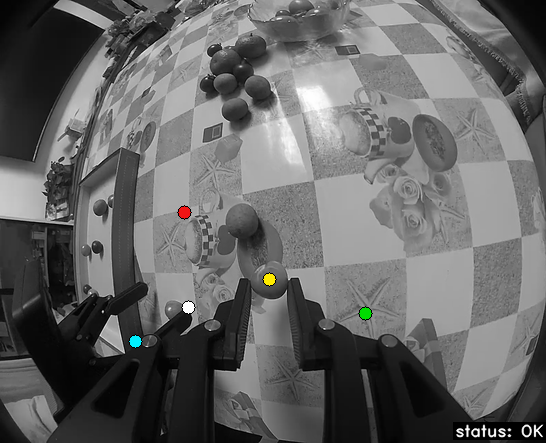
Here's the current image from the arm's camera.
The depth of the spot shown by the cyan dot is eight inches.
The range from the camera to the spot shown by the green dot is five inches.
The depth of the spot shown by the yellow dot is four inches.
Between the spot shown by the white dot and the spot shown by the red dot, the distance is four inches.
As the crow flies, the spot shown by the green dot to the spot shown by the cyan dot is eleven inches.
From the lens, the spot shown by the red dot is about eight inches away.
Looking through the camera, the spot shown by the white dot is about eight inches away.
